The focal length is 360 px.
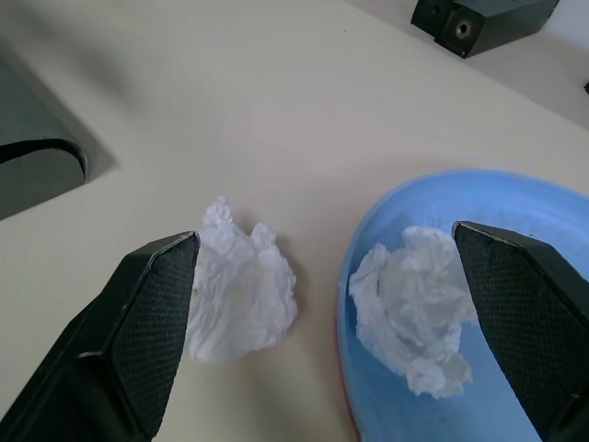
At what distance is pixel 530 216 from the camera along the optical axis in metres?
0.206

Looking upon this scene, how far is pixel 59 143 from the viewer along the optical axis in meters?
0.173

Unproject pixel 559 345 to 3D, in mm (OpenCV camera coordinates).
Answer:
(47, 22, 62)

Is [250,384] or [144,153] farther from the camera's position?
[144,153]

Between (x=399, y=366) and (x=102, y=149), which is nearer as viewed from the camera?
(x=399, y=366)

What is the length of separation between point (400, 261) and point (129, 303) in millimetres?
113

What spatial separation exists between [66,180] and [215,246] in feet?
0.307

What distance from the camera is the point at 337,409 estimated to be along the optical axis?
0.133 m

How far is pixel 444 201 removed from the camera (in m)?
0.196

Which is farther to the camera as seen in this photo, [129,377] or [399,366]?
[399,366]

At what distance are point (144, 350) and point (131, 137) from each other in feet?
0.585

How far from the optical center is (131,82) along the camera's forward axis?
9.86 inches

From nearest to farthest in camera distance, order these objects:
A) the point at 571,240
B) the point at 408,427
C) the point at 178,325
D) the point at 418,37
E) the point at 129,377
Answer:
the point at 129,377
the point at 178,325
the point at 408,427
the point at 571,240
the point at 418,37

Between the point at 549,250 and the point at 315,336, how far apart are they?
0.098 metres

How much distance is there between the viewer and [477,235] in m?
0.092

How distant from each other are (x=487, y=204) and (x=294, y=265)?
119 millimetres

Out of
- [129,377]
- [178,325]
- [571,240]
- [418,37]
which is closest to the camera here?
[129,377]

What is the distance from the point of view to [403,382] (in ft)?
0.438

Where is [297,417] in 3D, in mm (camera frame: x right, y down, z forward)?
(2, 72, 130)

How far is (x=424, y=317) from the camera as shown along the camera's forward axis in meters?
0.134

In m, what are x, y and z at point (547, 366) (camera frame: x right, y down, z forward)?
(0.046, 0.027, 0.065)

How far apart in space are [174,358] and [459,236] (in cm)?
8.0

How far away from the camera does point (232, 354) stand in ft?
0.463
